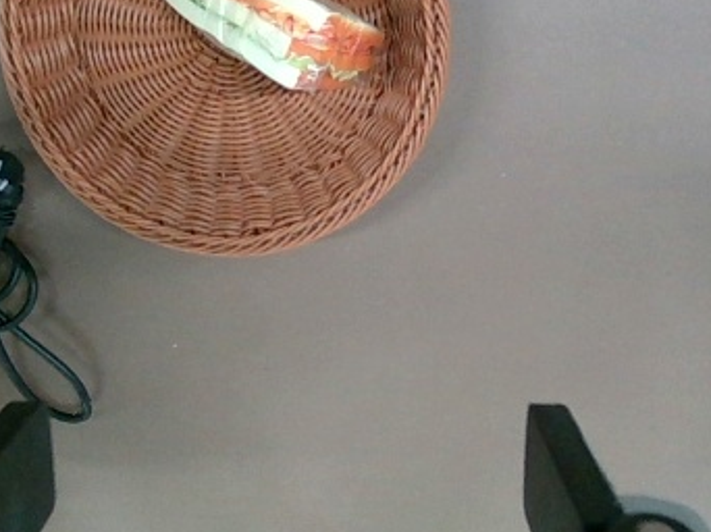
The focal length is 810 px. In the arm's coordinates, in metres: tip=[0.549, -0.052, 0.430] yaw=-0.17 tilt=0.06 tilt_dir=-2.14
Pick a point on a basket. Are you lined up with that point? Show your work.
Basket: at (198, 156)
Spot straight below the gripper: (348, 101)
Offset right in the image ≈ -0.109 m
Offset up in the image ≈ -0.040 m
Image right, in the arm's axes = (cos(yaw), sin(yaw)) = (cos(-0.17), sin(-0.17)) = (0.986, -0.169)
Image up, in the arm's axes = (-sin(yaw), cos(yaw)) = (0.169, 0.986)
Move = offset right · image right + offset up · image up = -0.109 · (0.986, -0.169) + (-0.040) · (0.169, 0.986) = (-0.114, -0.021) m
New position = tip + move = (0.549, -0.052) + (-0.114, -0.021) = (0.435, -0.073) m
Distance to move = √((-0.114)² + (-0.021)²) = 0.116 m
Lined up (within 0.02 m)? 0.116 ≥ 0.02, so no
